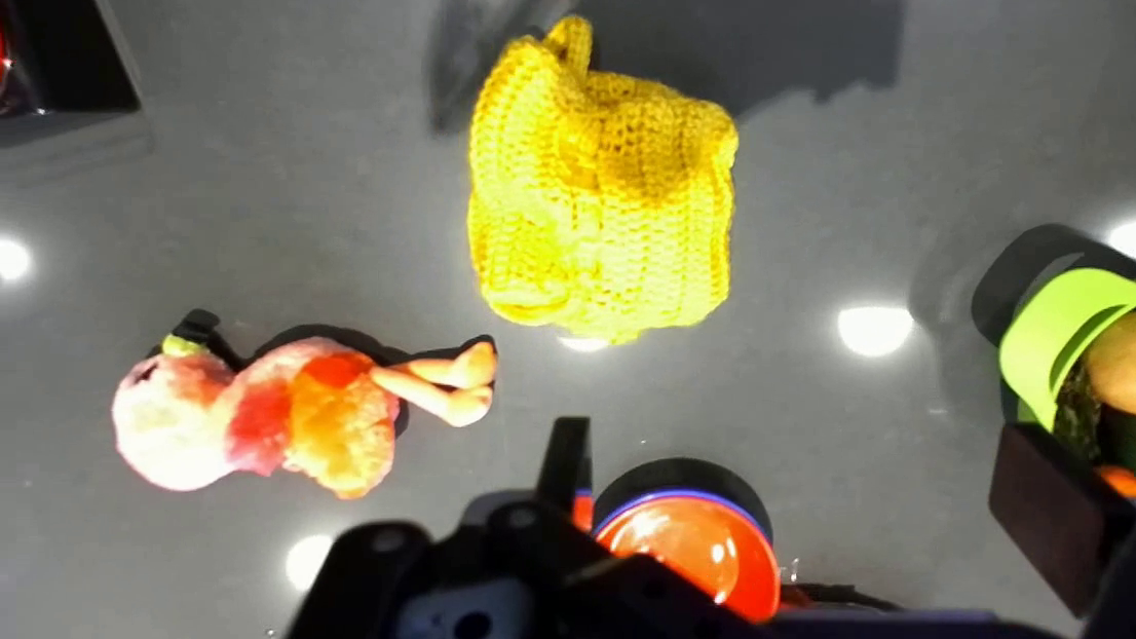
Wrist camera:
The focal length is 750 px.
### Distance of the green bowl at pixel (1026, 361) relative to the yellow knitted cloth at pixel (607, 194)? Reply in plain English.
The distance is about 264 mm.

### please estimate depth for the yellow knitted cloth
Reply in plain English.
Approximately 434 mm.

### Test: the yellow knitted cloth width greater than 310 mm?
no

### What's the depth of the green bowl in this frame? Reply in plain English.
The depth is 444 mm.

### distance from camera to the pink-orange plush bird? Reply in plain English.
It's roughly 442 mm from the lens.

